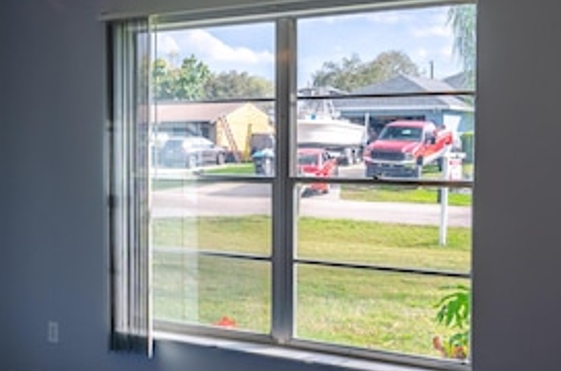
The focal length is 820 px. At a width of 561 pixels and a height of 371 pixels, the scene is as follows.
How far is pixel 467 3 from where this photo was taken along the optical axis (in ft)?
11.4

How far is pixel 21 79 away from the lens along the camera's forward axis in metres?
4.66

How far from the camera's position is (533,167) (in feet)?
10.8

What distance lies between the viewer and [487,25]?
11.1ft

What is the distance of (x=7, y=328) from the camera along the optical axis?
15.8 feet

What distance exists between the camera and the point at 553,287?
3284 millimetres

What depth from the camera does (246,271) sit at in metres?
4.12

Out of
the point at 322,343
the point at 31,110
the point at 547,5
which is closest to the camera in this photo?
the point at 547,5

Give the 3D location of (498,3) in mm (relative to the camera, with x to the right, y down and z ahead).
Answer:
(879, -740, 3347)

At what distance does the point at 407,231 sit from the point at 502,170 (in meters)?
0.54

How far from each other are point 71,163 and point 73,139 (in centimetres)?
14

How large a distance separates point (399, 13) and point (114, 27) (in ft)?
5.07

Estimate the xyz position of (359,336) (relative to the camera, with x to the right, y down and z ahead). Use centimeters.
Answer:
(37, 70, 383)

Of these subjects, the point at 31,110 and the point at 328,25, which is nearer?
the point at 328,25

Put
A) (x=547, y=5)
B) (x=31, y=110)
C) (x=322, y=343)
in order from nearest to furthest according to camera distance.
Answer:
(x=547, y=5) < (x=322, y=343) < (x=31, y=110)

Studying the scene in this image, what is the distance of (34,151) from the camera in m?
4.63

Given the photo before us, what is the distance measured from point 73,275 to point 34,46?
51.9 inches

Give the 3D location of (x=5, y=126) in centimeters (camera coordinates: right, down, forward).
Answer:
(-162, -35, 474)

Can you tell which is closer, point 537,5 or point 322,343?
point 537,5

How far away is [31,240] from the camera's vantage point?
184 inches

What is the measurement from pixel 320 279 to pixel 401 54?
3.66ft

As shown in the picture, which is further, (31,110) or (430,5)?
(31,110)

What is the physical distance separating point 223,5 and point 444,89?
115cm
